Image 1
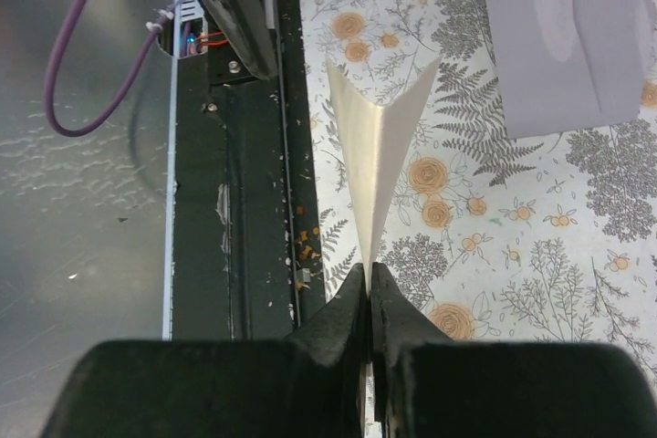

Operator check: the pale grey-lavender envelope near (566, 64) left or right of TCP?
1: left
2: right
2
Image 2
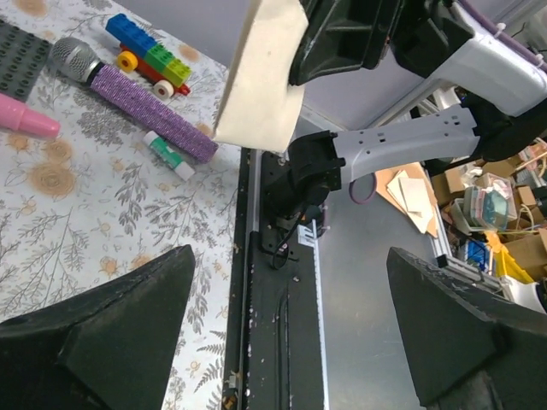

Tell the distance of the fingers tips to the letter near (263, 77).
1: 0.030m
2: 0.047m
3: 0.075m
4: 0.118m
3
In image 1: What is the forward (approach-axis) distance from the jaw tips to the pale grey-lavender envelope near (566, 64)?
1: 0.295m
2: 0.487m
1
